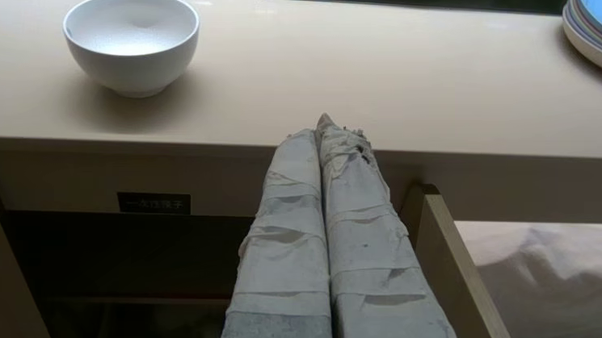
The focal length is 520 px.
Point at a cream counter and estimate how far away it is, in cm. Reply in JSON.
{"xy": [403, 89], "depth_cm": 51.8}
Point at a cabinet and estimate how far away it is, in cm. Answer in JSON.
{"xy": [120, 282], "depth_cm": 79.5}
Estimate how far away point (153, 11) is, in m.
0.498
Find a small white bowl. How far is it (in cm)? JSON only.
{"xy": [132, 41], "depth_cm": 50.4}
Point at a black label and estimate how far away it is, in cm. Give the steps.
Pixel: (153, 204)
Opposite edges: (118, 202), (189, 204)
Size in pixels = √((189 - 118)² + (204 - 202)²) = 71 px
Physical size ≈ 6.8 cm
Distance = focal length · physical size / size in pixels = 520 · 6.8 / 71 = 49.8 cm
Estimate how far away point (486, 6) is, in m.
0.668
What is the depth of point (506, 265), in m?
0.752
